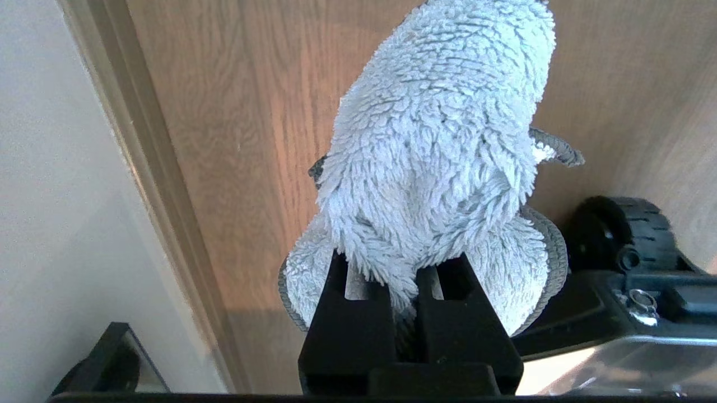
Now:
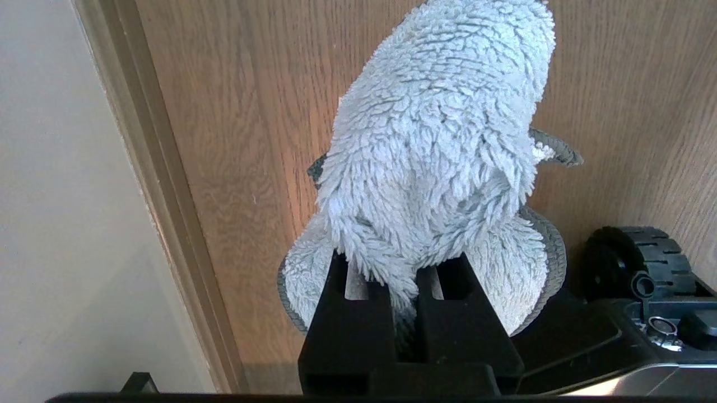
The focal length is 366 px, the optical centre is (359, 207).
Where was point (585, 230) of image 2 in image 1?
[576, 195]
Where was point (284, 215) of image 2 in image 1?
[270, 165]
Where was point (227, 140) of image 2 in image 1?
[208, 79]
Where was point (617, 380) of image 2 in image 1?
[594, 349]
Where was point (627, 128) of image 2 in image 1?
[637, 92]
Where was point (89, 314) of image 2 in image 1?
[62, 263]
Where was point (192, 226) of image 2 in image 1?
[171, 172]
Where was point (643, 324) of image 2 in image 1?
[623, 296]
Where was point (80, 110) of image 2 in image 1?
[33, 35]
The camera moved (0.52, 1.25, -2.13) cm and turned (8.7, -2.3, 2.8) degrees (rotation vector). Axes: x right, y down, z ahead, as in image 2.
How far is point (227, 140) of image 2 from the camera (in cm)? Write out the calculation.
Match in image 1: (208, 79)
Lens distortion: small
Corrected for the turn = (208, 79) rotated by (-8.7, 2.3, -2.8) degrees = (226, 147)
Disparity in y = 147 - 140 = 7 px, too small to triangulate
Depth ~ 49.8 cm
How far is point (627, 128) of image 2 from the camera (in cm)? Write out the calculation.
Match in image 1: (637, 92)
Lens distortion: small
Corrected for the turn = (637, 92) rotated by (-8.7, 2.3, -2.8) degrees = (645, 135)
Disparity in x = 645 - 627 = 18 px
Pixels from centre = 645 - 359 = 286 px
Depth = (focal length * move right - pixels from centre * move ahead) / disparity = (366 * 0.52 - 286 * (-2.13)) / 18 = (190.32 - (-609.18)) / 18 = 799.5 / 18 = 44.4 cm
